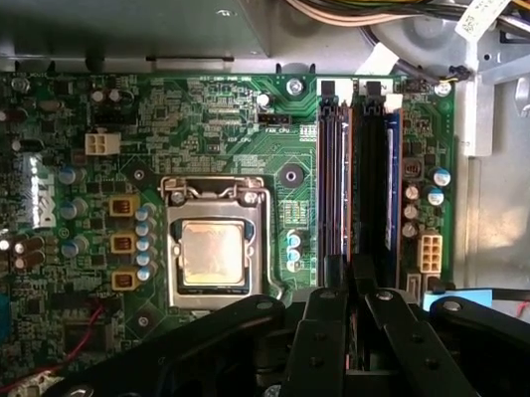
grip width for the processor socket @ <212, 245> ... 3.0 cm
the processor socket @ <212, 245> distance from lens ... 19.1 cm
